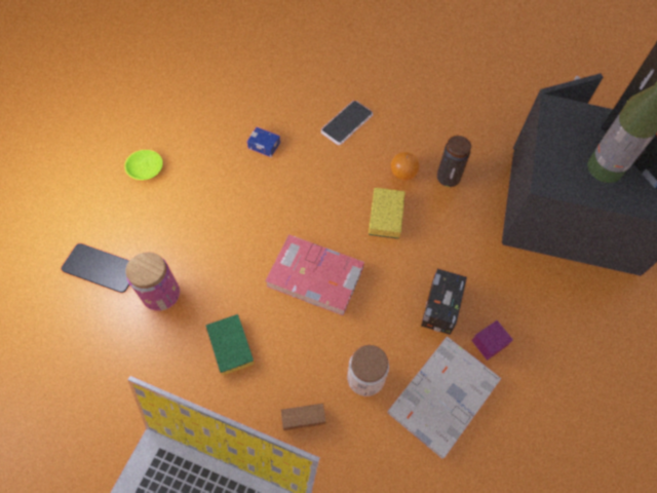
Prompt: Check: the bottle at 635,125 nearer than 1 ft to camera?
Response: no

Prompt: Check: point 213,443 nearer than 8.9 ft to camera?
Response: yes

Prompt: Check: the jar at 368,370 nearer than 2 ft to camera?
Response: no

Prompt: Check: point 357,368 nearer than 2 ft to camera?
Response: no

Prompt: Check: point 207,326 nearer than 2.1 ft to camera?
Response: no

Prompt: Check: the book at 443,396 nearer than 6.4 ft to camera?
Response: yes

